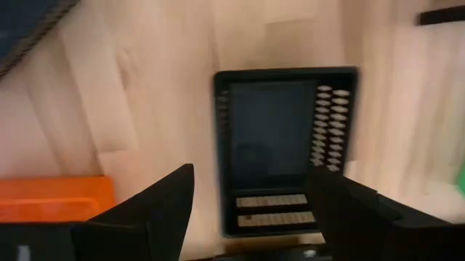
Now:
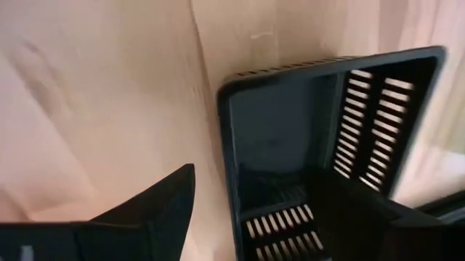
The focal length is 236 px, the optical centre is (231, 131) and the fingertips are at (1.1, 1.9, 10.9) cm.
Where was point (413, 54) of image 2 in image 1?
[336, 70]
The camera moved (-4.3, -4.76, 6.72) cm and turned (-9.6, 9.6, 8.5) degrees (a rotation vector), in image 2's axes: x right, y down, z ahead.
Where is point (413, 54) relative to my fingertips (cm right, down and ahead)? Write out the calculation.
Same point in image 1: (336, 70)
Lens distortion: small
Corrected for the turn = (336, 70) rotated by (9.6, -9.6, -8.5) degrees = (284, 18)
Shift in x = 284 − 413 = -129 px
Pixels from centre = 284 − 231 = 53 px
Depth = (focal length × move right − pixels from centre × move ahead) ÷ shift = (236 × (-4.3) − 53 × 6.72) ÷ (-129) = (-1014.8 − 356.16) ÷ (-129) = -1370.96 ÷ (-129) = 10.6 cm
Right of the camera = (x − centre x) × depth ÷ focal length = (413 − 231) × 10.6 ÷ 236 = 8.2 cm
Down from the camera = (y − centre y) × depth ÷ focal length = (54 − 131) × 10.6 ÷ 236 = -3.5 cm
From the fingertips = (right, down, depth) − fingertips = (8.2, -3.5, 10.6) − (1.1, 1.9, 10.9) = (7.1, -5.4, -0.3) cm
Between the fingers? no
